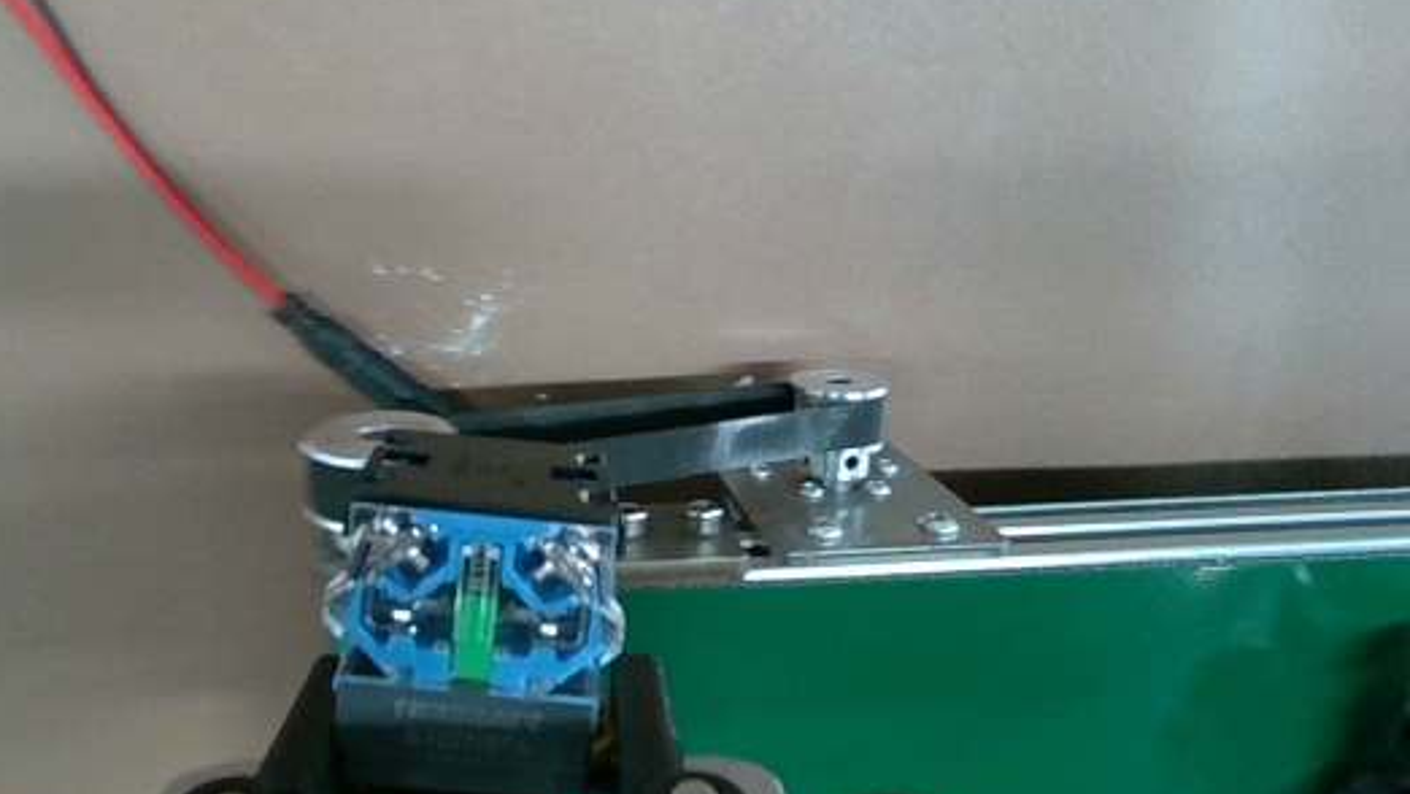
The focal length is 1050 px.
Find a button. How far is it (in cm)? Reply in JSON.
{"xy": [471, 609], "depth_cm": 12.8}
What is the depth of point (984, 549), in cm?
20.8
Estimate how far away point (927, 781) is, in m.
0.216
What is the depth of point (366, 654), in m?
0.131
